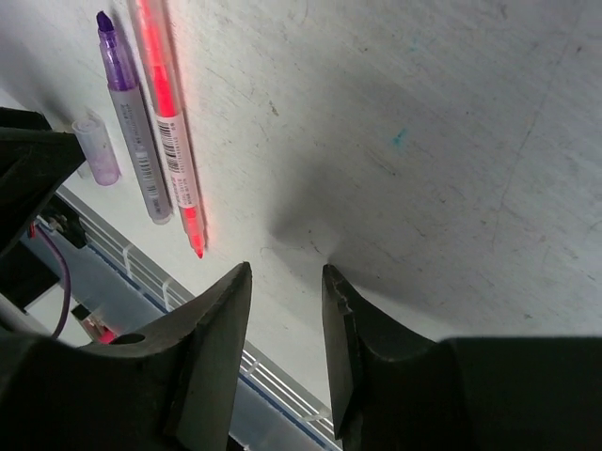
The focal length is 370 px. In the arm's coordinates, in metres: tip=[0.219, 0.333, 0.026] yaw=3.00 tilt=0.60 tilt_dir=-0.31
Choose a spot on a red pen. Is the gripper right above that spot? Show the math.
Red pen: pixel (147, 13)
Where the gripper would land: (300, 255)
Offset right in the picture: about -0.051 m
Offset up in the picture: about 0.086 m
Picture right, in the arm's axes = (cos(yaw), sin(yaw)) = (cos(3.00), sin(3.00)) = (-0.990, 0.141)
Picture up, in the arm's axes = (-sin(yaw), cos(yaw)) = (-0.141, -0.990)
Move = offset right * picture right + offset up * picture up = -0.051 * (-0.990, 0.141) + 0.086 * (-0.141, -0.990) = (0.038, -0.092) m
New position = tip + move = (0.219, 0.333) + (0.038, -0.092) = (0.257, 0.241) m
Distance to move = sqrt(0.038^2 + (-0.092)^2) = 0.100 m
Lined up (within 0.02 m)? 0.100 >= 0.02, so no
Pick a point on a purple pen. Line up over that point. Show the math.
Purple pen: pixel (124, 88)
Where the gripper would land: (300, 255)
Offset right in the picture: about -0.077 m
Offset up in the picture: about 0.056 m
Picture right, in the arm's axes = (cos(yaw), sin(yaw)) = (cos(3.00), sin(3.00)) = (-0.990, 0.141)
Picture up, in the arm's axes = (-sin(yaw), cos(yaw)) = (-0.141, -0.990)
Move = offset right * picture right + offset up * picture up = -0.077 * (-0.990, 0.141) + 0.056 * (-0.141, -0.990) = (0.068, -0.066) m
New position = tip + move = (0.219, 0.333) + (0.068, -0.066) = (0.287, 0.267) m
Distance to move = sqrt(0.068^2 + (-0.066)^2) = 0.095 m
Lined up to begin with (within 0.02 m)? 0.095 >= 0.02, so no
